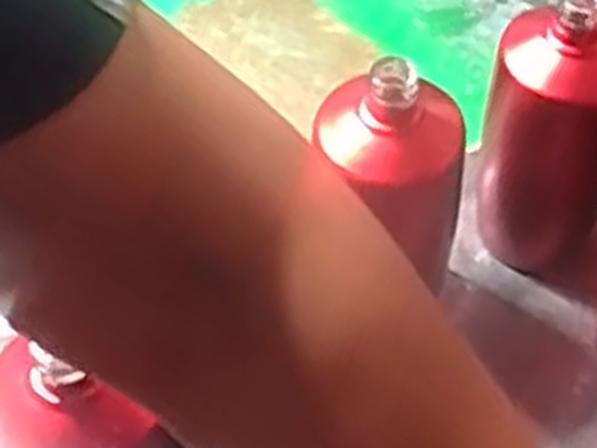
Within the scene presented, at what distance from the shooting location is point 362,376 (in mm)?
316

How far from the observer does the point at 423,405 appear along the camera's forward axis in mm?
324

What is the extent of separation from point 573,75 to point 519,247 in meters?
0.19

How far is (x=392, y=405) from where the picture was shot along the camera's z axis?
12.62 inches

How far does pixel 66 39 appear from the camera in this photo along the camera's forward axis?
0.916 feet

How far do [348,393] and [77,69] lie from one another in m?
0.11

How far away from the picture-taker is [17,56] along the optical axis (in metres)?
0.28

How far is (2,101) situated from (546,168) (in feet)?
1.74

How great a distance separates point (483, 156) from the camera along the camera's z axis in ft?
2.45

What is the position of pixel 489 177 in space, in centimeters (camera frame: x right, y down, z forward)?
(12.6, -3.0, 75.0)

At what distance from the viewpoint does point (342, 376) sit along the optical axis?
0.32 metres

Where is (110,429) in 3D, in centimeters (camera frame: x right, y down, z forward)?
(-7.8, 8.6, 50.2)

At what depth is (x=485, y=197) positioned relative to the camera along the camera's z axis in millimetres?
754

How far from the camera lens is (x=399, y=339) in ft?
1.06

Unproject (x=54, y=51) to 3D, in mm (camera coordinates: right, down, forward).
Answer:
(-58, -42, 279)
